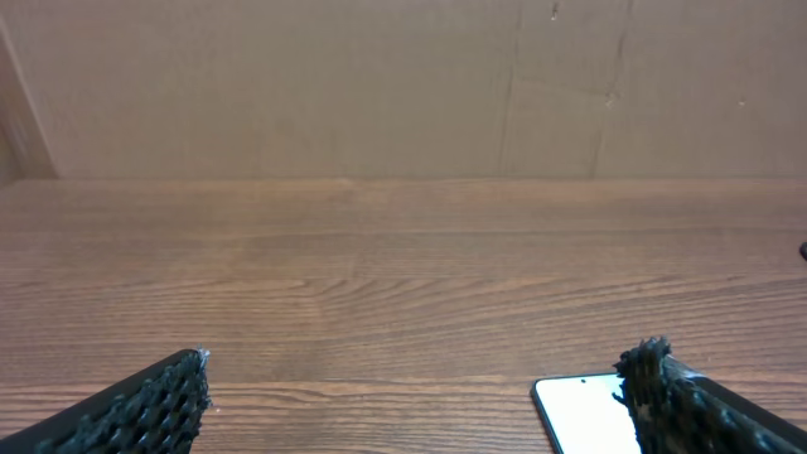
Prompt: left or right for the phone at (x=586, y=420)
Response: right

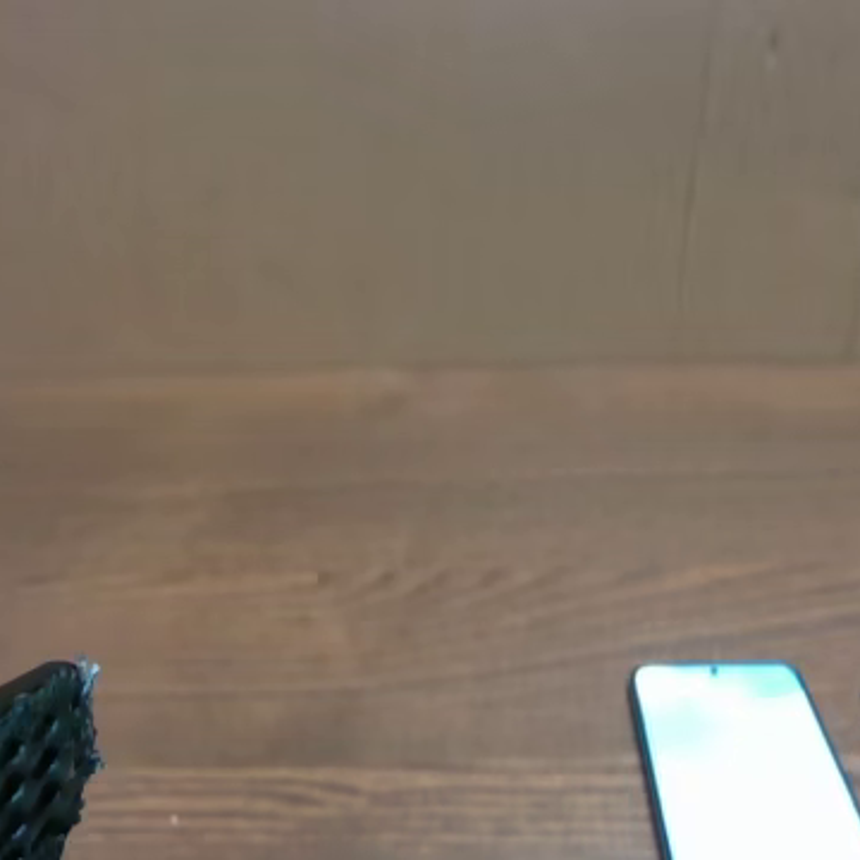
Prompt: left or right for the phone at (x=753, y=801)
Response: right

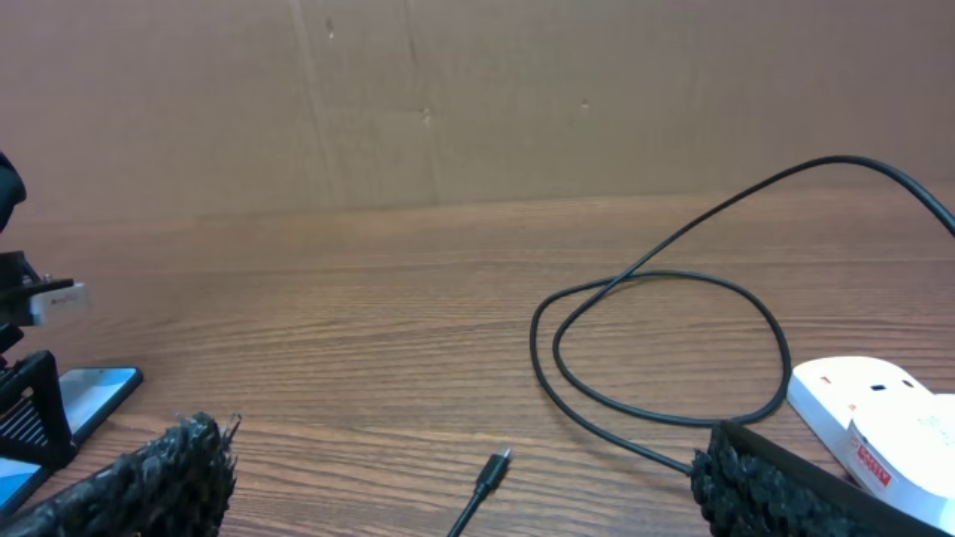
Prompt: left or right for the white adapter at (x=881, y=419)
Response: right

